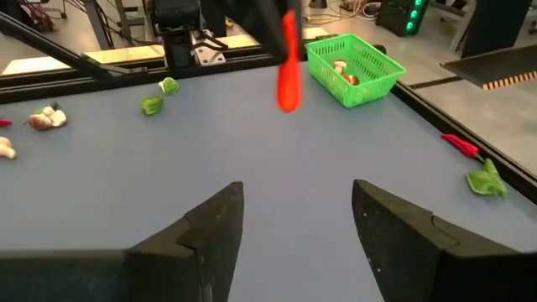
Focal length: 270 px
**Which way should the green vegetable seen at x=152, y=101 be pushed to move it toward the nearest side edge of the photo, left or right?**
left

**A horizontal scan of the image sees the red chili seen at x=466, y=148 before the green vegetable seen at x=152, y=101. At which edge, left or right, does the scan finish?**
left

